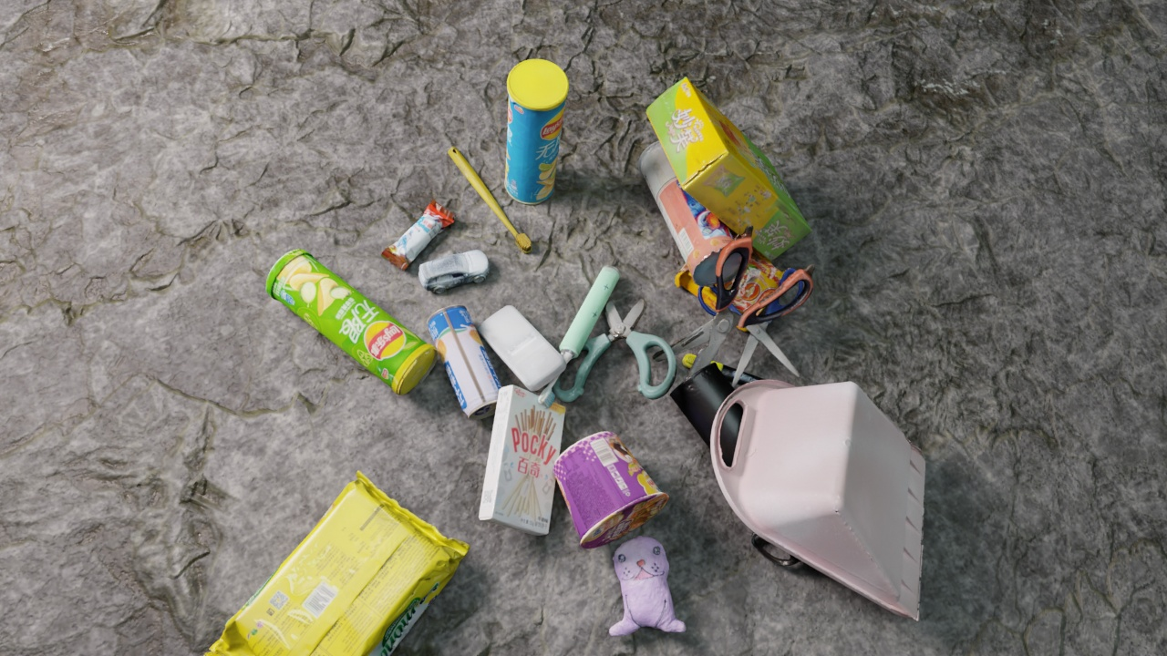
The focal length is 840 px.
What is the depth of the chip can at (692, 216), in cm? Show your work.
Edges: (640, 155), (719, 250)
Real size parallel to the image plane ≈ 16.0 cm
Apparent size = √((719 - 640)² + (250 - 155)²) = 124 px
Depth = focal length · real size / apparent size = 840 · 16.0 / 124 = 108.4 cm
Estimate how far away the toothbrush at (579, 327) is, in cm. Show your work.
Edges: (614, 266), (540, 404)
Real size parallel to the image plane ≈ 19.3 cm
Apparent size = √((614 - 540)² + (404 - 266)²) = 157 px
Depth = focal length · real size / apparent size = 840 · 19.3 / 157 = 103.3 cm
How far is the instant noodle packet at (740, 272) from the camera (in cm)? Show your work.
Edges: (680, 226), (791, 312)
Real size parallel to the image plane ≈ 18.5 cm
Apparent size = √((791 - 680)² + (312 - 226)²) = 140 px
Depth = focal length · real size / apparent size = 840 · 18.5 / 140 = 111.0 cm
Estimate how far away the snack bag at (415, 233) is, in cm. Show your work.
Edges: (446, 208), (392, 264)
Real size parallel to the image plane ≈ 10.0 cm
Apparent size = √((446 - 392)² + (264 - 208)²) = 78 px
Depth = focal length · real size / apparent size = 840 · 10.0 / 78 = 107.7 cm
